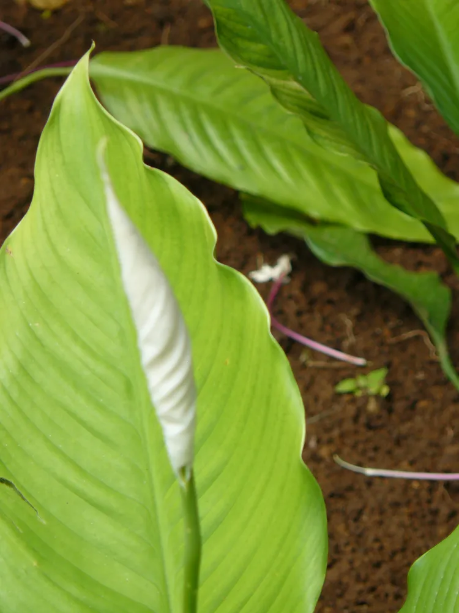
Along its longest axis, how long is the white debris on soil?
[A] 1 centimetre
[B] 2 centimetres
B
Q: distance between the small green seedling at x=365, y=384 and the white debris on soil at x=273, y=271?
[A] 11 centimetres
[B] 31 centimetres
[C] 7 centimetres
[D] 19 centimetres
C
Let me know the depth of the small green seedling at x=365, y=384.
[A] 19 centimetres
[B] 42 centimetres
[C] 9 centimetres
B
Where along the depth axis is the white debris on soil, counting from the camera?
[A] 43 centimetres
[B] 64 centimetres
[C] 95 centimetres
A
